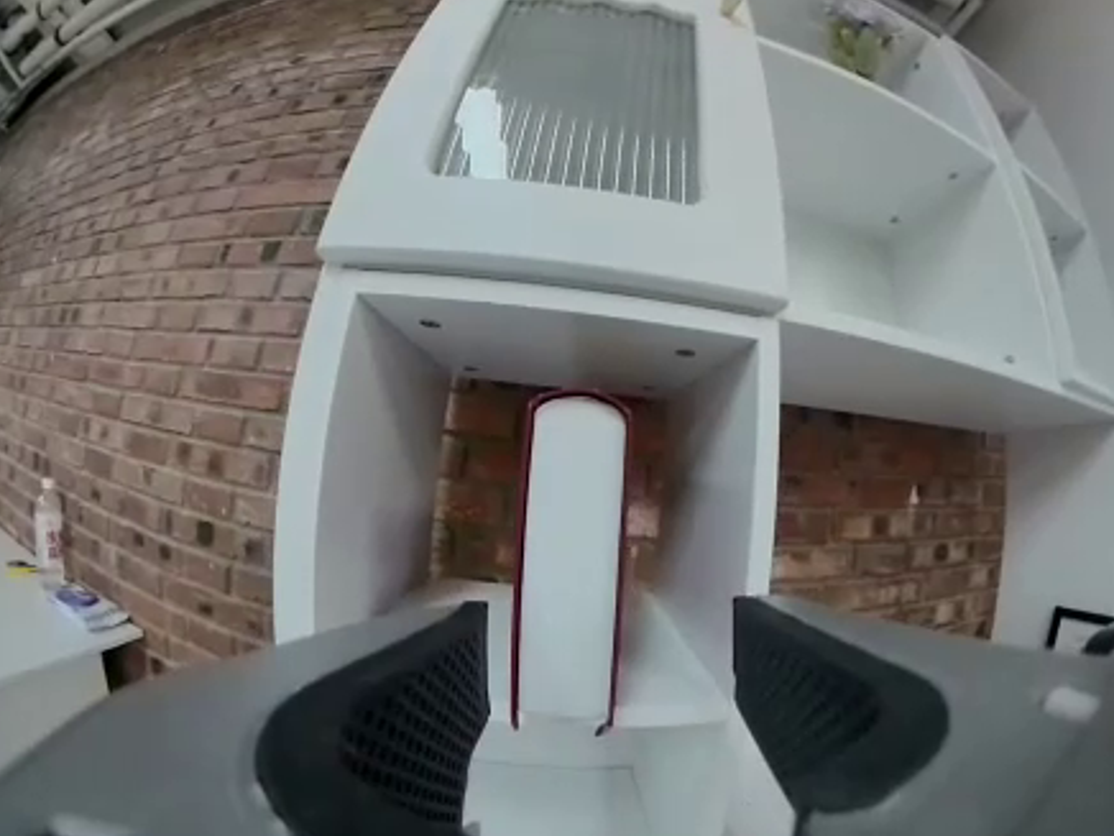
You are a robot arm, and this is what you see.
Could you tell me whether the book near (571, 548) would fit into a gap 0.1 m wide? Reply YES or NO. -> YES
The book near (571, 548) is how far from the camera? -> 0.175 m
